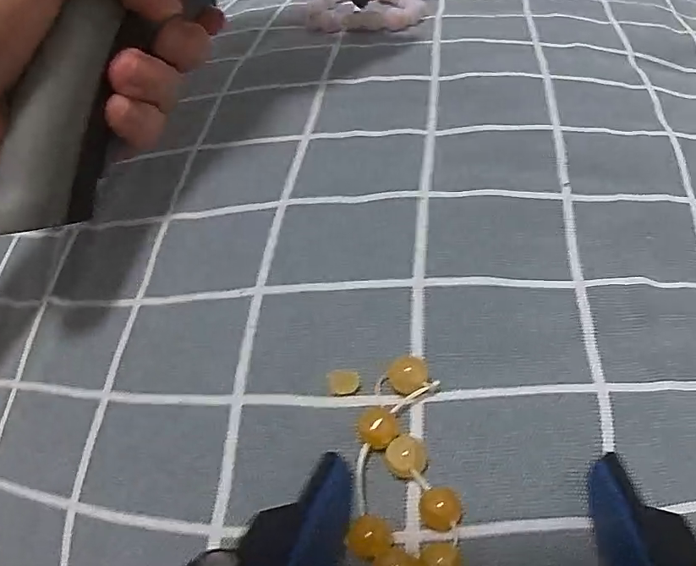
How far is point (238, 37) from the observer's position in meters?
0.279

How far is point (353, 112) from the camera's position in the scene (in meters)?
0.208

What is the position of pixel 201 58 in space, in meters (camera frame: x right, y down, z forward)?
(-0.060, -0.085, 0.183)

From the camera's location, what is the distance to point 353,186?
183mm

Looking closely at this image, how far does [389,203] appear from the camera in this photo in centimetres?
17.5

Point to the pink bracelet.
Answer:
(391,14)

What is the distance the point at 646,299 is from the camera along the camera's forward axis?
0.454 ft

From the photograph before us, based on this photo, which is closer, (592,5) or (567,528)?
(567,528)

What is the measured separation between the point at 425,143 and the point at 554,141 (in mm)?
49

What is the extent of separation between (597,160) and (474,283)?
0.075m

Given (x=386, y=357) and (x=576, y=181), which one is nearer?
(x=386, y=357)

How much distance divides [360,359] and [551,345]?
0.173ft

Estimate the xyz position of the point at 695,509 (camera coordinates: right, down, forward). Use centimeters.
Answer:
(8.3, 5.5, 9.7)

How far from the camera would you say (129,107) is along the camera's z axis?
16.1 centimetres

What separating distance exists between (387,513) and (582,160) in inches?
5.53

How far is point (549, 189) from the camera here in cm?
16.8

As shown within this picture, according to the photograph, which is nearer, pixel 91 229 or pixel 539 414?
pixel 539 414

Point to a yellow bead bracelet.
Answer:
(404,488)

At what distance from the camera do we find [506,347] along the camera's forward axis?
136mm
